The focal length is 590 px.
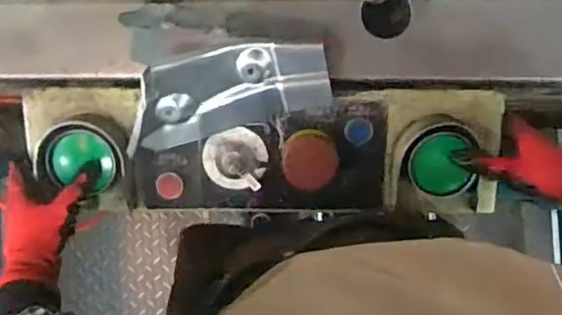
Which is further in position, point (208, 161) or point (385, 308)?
point (208, 161)

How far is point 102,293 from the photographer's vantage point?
809 millimetres

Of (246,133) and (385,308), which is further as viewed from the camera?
(246,133)

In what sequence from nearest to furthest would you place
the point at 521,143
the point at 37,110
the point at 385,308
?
the point at 385,308 → the point at 521,143 → the point at 37,110

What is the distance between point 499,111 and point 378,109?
0.126 meters

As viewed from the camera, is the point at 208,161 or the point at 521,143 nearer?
the point at 521,143

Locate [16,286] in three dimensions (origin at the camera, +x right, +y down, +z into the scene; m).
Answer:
(-0.234, 0.114, 0.524)

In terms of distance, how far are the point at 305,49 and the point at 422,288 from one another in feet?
1.041

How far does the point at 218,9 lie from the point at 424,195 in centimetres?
28.6

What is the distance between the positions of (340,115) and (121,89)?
0.759 ft

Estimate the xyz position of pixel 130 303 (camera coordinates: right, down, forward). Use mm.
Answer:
(-209, 202, 819)

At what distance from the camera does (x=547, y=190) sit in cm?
52.6

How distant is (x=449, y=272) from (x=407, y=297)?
3.0cm

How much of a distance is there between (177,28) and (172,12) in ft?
0.061

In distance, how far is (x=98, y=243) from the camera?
0.823 m

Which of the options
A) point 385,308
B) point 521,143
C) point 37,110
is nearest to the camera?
point 385,308

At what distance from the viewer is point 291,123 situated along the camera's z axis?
623mm

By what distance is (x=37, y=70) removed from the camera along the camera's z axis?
0.617 meters

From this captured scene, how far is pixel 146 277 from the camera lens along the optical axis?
82.6 cm

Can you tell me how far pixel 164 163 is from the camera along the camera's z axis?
626 millimetres

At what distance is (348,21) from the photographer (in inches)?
23.34

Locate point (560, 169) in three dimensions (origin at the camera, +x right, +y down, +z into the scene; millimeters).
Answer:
(252, 10, 532)

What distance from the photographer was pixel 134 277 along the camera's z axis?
828 millimetres
